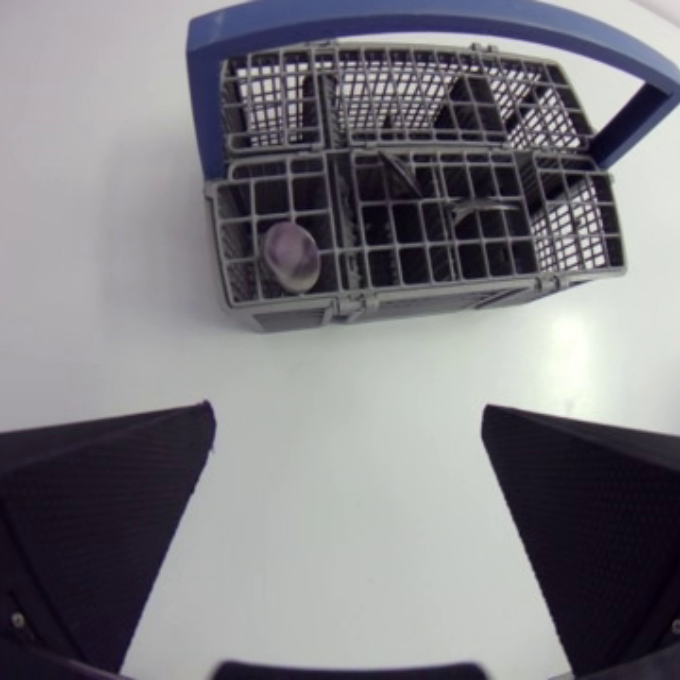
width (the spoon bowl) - 2.8 cm
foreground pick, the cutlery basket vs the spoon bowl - the spoon bowl
